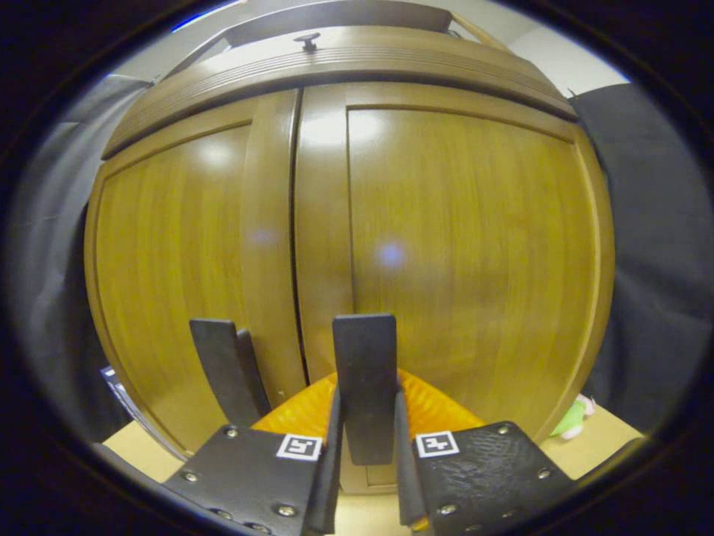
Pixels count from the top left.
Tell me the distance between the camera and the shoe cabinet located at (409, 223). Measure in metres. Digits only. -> 0.135
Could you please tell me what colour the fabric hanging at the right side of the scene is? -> The fabric on the right is black or very dark grey.
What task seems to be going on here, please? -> The gripper seems to be working at the front of a piece of wooden furniture, perhaps to open it.
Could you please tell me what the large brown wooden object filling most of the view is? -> A wooden cabinet
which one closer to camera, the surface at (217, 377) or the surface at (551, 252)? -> surface at (217, 377)
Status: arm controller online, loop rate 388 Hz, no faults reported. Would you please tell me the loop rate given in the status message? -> The reported loop rate is 388 Hz.
